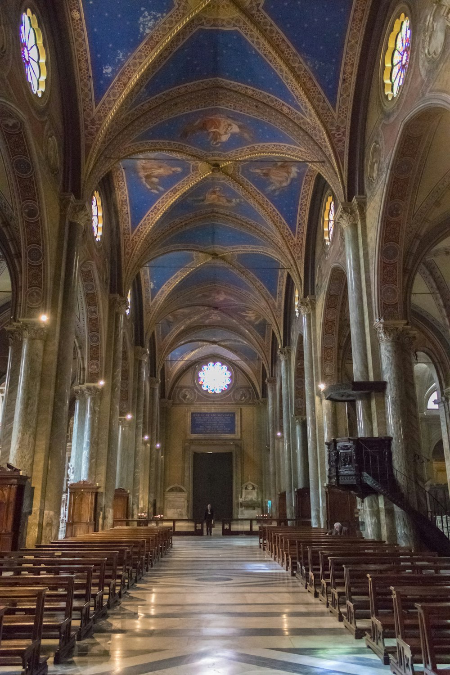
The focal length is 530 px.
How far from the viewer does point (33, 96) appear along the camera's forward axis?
12180 mm

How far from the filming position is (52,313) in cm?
1335

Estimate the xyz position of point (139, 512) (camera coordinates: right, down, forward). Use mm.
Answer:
(-4454, 9131, 27531)

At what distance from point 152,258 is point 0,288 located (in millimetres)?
6224

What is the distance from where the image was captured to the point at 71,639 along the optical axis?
561cm

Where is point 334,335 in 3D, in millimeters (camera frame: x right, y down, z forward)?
(4102, -59, 19734)

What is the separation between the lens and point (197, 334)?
36.9 metres

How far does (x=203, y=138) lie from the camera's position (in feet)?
59.4

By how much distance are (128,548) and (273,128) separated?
13.1 metres

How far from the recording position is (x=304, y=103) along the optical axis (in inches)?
594

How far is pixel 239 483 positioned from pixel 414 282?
23273mm

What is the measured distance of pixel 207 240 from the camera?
80.3ft

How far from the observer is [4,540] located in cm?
982

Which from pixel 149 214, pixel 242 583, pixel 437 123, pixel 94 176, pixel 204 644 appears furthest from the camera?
pixel 149 214

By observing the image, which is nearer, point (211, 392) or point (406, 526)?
point (406, 526)

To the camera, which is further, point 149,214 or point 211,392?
point 211,392

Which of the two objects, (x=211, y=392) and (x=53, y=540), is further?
(x=211, y=392)

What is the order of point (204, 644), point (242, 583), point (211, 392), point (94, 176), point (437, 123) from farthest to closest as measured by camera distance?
point (211, 392), point (94, 176), point (437, 123), point (242, 583), point (204, 644)

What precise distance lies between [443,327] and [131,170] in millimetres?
14316

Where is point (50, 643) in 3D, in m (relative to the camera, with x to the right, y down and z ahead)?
(-2.00, 3.50, 6.03)

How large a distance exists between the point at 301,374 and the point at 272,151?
1142 cm

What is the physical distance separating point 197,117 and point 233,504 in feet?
95.9

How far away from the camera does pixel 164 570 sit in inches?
492
